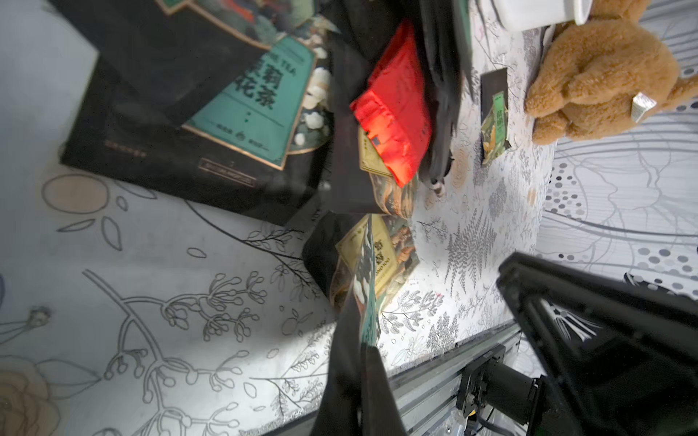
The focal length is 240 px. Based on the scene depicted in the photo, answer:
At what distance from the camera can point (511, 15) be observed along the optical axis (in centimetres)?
24.1

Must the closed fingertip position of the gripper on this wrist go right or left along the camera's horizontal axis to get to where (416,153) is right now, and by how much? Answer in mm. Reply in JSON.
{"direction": "right", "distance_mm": 37}

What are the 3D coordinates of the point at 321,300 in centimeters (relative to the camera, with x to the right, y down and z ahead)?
(-1.8, 4.4, 14.2)

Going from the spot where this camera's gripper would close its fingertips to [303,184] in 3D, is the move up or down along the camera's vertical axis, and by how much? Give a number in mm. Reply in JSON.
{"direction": "up", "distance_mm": 66}

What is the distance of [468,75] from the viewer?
0.164 meters

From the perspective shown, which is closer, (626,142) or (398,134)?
(398,134)

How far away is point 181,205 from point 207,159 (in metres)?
0.019

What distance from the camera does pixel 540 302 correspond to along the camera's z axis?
128 mm

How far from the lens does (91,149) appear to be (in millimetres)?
70

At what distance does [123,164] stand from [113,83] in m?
0.021

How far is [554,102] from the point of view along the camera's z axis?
34.2 cm

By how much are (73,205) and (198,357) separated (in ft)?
0.219

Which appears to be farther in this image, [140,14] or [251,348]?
[251,348]

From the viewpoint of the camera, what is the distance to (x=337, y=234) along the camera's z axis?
0.137 metres

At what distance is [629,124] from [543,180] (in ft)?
0.778

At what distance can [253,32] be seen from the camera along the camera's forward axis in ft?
0.289

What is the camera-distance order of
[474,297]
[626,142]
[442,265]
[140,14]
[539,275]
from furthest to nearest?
[626,142] → [474,297] → [442,265] → [539,275] → [140,14]

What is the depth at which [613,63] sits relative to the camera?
299 millimetres

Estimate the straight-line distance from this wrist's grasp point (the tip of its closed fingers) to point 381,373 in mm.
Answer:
22

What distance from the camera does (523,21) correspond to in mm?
244

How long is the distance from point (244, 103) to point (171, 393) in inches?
4.29

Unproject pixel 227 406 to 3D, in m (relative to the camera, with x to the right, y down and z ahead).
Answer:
(-0.058, 0.081, 0.113)

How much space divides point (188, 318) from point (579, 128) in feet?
1.773

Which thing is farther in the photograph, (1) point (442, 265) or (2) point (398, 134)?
(1) point (442, 265)

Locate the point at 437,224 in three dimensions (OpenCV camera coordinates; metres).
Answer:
(0.079, 0.004, 0.229)

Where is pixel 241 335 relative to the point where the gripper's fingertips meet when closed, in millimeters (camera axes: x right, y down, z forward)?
(-51, -1, 17)

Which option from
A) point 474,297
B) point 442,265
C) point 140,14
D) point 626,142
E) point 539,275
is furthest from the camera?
point 626,142
